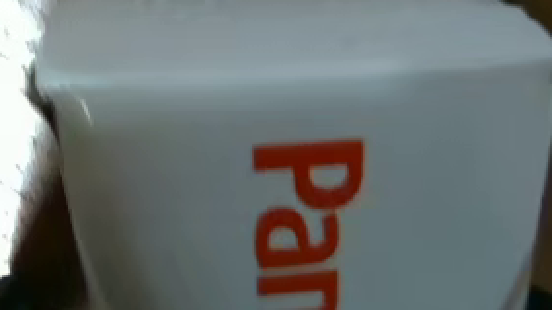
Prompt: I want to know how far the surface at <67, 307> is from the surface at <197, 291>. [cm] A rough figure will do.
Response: around 4 cm

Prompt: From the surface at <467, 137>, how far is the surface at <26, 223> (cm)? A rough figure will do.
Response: around 6 cm

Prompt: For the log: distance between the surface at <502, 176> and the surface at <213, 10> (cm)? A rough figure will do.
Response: around 4 cm

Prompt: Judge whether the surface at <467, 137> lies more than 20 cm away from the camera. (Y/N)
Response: N

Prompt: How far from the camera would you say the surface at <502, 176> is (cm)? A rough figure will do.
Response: around 7 cm

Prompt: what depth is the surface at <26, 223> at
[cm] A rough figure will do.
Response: around 9 cm

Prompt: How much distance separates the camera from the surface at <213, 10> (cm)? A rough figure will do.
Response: around 7 cm

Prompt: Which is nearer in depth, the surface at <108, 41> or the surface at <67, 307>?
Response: the surface at <108, 41>

